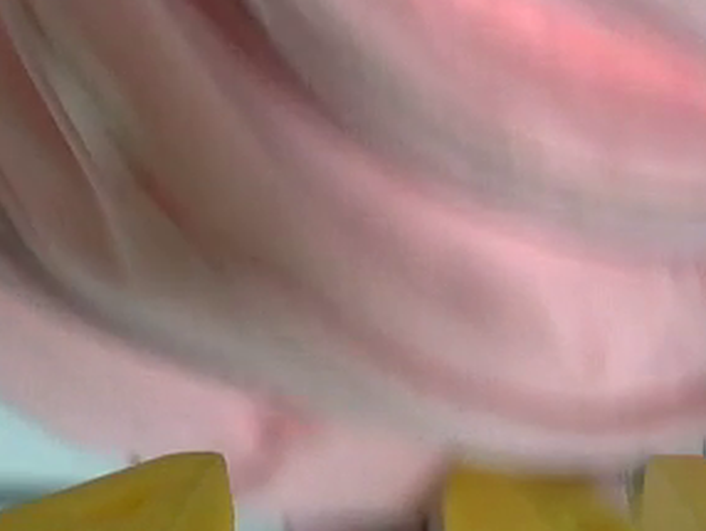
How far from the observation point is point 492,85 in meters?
0.128

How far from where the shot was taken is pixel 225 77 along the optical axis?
122mm

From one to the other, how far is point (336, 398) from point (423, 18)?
6.2 centimetres

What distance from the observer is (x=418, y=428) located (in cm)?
15.9

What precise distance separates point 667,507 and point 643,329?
87mm

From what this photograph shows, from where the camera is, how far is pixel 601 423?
0.171 m

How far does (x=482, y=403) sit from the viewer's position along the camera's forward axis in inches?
6.11

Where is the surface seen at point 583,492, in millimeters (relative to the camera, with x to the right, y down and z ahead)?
(47, 45, 201)

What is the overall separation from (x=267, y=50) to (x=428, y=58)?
0.80 inches

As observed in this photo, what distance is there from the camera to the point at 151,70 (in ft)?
0.400

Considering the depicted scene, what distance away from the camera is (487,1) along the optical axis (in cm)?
12.5

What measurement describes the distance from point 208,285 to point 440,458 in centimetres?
8.8

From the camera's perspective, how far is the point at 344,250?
0.136 meters

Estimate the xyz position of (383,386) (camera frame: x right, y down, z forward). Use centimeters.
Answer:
(0.5, 1.8, 15.0)

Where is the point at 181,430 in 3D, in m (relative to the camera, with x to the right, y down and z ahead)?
(-0.032, 0.030, 0.191)

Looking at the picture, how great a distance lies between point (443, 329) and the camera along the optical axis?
146mm

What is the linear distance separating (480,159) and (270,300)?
35mm
